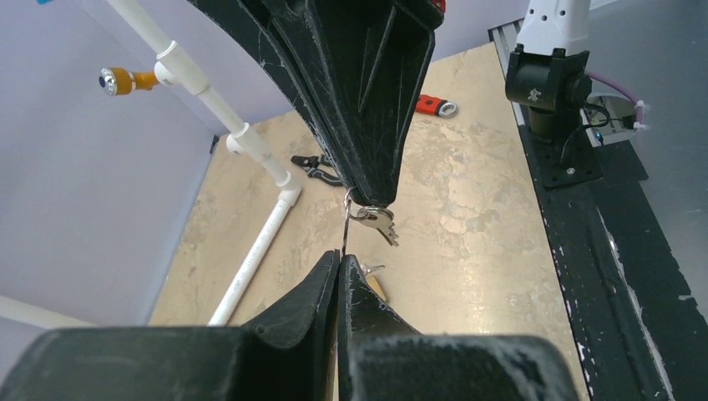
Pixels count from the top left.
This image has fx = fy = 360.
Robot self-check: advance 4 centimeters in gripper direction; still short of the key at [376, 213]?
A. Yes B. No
B.
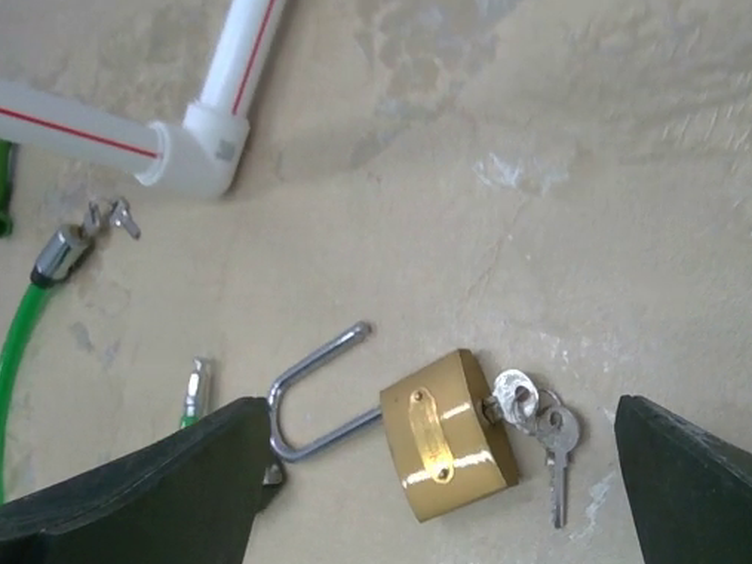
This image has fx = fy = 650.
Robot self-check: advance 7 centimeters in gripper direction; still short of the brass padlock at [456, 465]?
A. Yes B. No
B.
